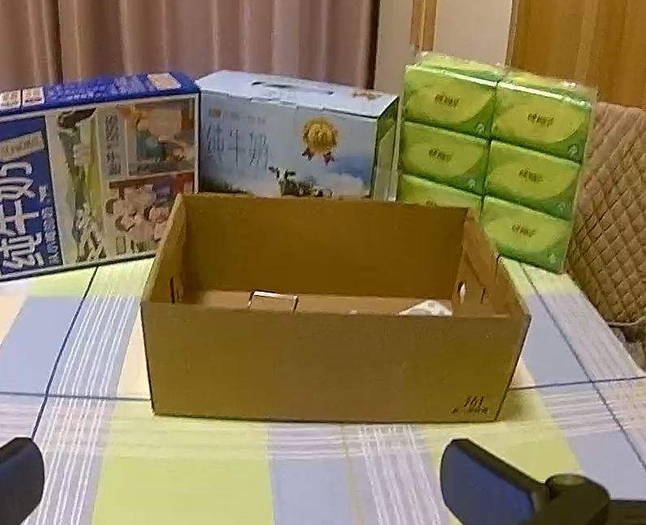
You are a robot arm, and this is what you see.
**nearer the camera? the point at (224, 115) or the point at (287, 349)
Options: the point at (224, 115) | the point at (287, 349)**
the point at (287, 349)

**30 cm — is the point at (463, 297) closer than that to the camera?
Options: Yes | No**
No

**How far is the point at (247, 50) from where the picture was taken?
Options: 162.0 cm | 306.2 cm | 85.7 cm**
162.0 cm

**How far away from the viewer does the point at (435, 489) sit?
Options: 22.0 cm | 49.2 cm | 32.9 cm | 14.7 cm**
49.2 cm

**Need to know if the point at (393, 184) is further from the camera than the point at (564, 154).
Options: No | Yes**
Yes

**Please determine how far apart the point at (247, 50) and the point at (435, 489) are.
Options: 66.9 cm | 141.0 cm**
141.0 cm

